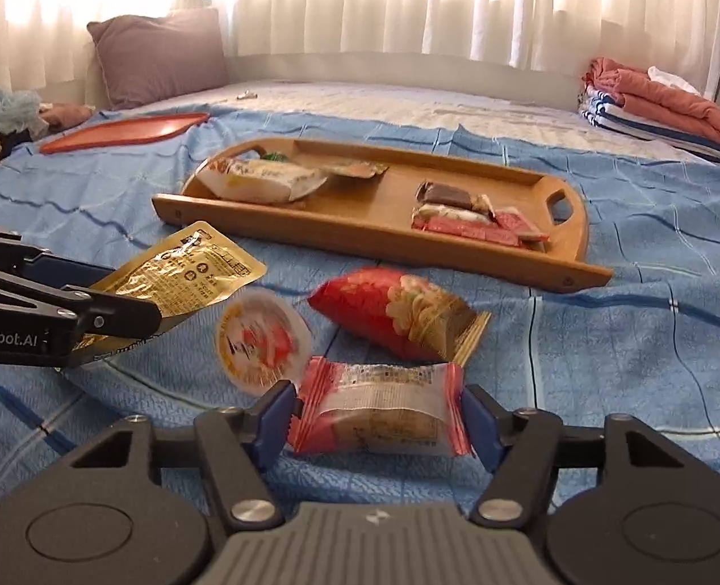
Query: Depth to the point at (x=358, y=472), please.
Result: About 14.0 cm.
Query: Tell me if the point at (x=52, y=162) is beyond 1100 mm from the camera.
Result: No.
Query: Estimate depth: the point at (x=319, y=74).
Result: About 159.7 cm.
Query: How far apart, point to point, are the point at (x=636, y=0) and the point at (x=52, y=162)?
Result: About 190.3 cm.
